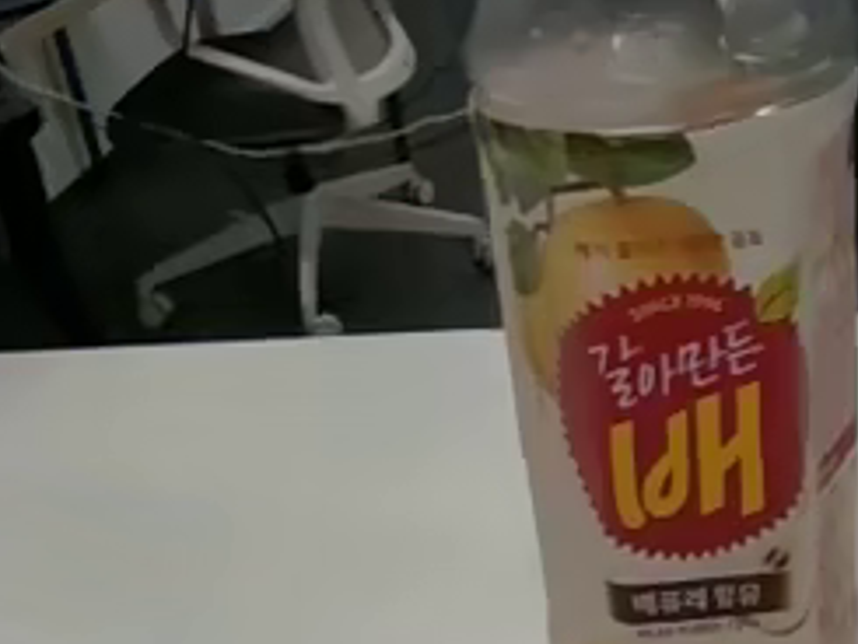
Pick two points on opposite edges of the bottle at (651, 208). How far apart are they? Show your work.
Actual size ≈ 6.4 cm
Opposite edges: (490, 226), (852, 186)
Size in pixels = √((852 − 490)² + (226 − 186)²) = 364 px
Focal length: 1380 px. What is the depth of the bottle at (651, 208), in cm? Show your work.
Distance from the camera = focal length × actual size / size in pixels = 1380 × 6.4 / 364 = 24.3 cm
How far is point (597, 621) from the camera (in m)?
0.276
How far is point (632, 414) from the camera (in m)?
0.243
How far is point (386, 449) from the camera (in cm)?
42.1
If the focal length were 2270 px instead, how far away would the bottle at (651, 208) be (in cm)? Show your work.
Distance from the camera = focal length × actual size / size in pixels = 2270 × 6.4 / 364 = 39.9 cm
